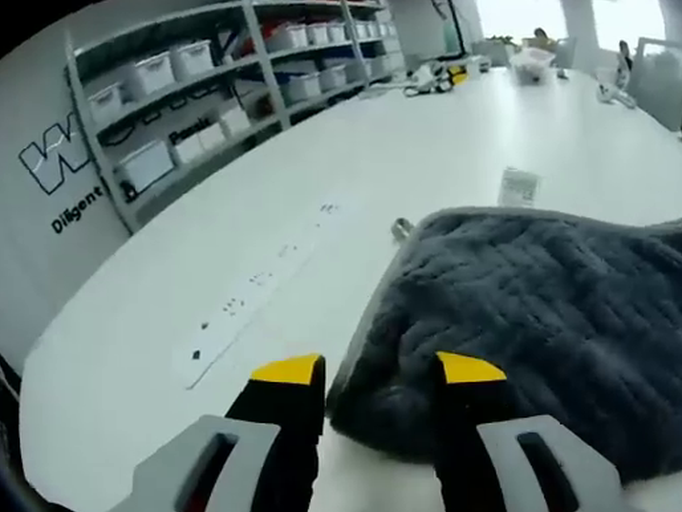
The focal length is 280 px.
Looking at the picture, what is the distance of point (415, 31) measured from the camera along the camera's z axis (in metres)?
3.819

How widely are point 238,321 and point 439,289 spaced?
17.6cm

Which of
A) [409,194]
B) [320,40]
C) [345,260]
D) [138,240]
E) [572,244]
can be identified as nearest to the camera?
[572,244]

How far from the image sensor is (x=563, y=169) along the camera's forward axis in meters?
0.261

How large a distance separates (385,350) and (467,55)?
203.8 cm

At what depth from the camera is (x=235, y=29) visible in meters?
2.054

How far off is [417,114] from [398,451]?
2.271 ft

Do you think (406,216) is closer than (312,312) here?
No

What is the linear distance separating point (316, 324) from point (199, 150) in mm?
2180

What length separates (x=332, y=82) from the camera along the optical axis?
2724 millimetres

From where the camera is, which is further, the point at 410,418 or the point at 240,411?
the point at 410,418

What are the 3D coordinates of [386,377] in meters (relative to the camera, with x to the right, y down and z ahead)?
(0.022, 0.064, 0.137)

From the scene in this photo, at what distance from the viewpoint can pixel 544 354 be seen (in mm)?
106

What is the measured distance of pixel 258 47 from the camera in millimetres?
1753

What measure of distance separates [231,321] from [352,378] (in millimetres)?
151

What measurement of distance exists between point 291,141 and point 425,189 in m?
0.574

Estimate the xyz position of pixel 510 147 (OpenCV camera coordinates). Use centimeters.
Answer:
(25.1, -16.0, 34.3)

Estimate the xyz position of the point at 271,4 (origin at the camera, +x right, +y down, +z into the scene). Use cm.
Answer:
(-72.3, -220.8, 171.6)

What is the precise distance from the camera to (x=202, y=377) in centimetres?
19.8

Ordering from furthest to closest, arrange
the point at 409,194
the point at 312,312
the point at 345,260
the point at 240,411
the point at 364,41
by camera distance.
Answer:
the point at 364,41
the point at 409,194
the point at 345,260
the point at 312,312
the point at 240,411

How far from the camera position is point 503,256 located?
163 mm

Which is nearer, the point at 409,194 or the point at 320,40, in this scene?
the point at 409,194

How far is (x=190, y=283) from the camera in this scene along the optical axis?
320mm
